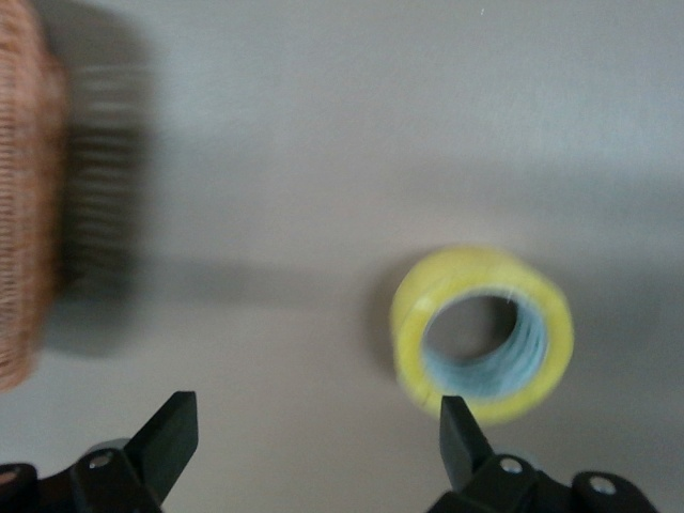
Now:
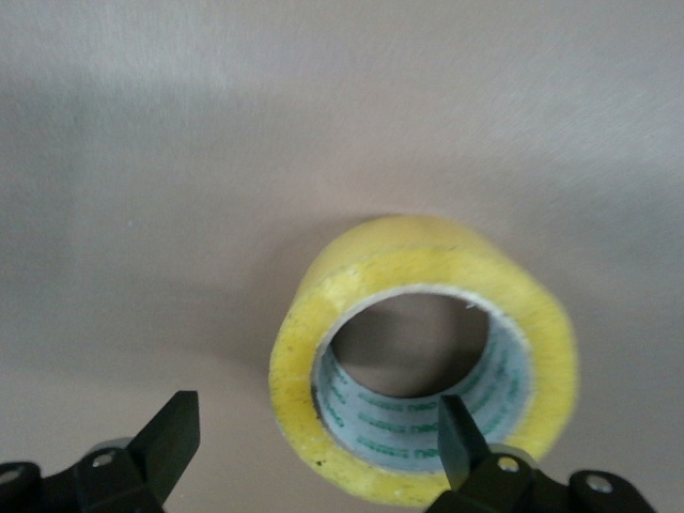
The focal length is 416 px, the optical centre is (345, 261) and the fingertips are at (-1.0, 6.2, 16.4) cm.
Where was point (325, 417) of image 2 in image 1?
[428, 381]
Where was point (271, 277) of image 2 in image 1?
[379, 296]
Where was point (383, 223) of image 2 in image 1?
[447, 252]
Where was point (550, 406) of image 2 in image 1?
[557, 356]
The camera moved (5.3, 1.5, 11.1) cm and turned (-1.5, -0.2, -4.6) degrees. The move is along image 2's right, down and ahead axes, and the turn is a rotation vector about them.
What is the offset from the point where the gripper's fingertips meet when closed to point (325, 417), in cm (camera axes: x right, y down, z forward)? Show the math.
Same point in image 1: (428, 381)
Lens distortion: small
Corrected for the turn = (428, 381) rotated by (1.5, 0.2, 4.6) degrees = (419, 376)
Shift in x = 419 - 325 = 94 px
Pixels from centre = 419 - 345 = 74 px
Depth = (focal length * move right - pixels from centre * move ahead) / shift = (416 * 5.3 - 74 * 11.1) / 94 = (2204.8 - 821.4) / 94 = 1383.4 / 94 = 14.7 cm
Right of the camera = (x - centre x) * depth / focal length = (325 - 345) * 14.7 / 416 = -0.7 cm
Down from the camera = (y - centre y) * depth / focal length = (417 - 261) * 14.7 / 416 = 5.5 cm
Offset = (right, down, depth) - fingertips = (-0.7, 5.5, 14.7) - (-1.0, 6.2, 16.4) = (0.3, -0.7, -1.7) cm
Is that point where the fingertips would close? yes
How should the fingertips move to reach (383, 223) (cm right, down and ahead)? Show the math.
Same point in image 1: (447, 252)
Lens distortion: small
Corrected for the turn = (447, 252) rotated by (1.5, 0.2, 4.6) degrees = (449, 249)
Shift in x = 449 - 383 = 66 px
Pixels from centre = 449 - 345 = 104 px
Depth = (focal length * move right - pixels from centre * move ahead) / shift = (416 * 5.3 - 104 * 11.1) / 66 = (2204.8 - 1154.4) / 66 = 1050.4 / 66 = 15.9 cm
Right of the camera = (x - centre x) * depth / focal length = (383 - 345) * 15.9 / 416 = 1.5 cm
Down from the camera = (y - centre y) * depth / focal length = (223 - 261) * 15.9 / 416 = -1.5 cm
Offset = (right, down, depth) - fingertips = (1.5, -1.5, 15.9) - (-1.0, 6.2, 16.4) = (2.5, -7.7, -0.5) cm
Is that point where the fingertips would close? no
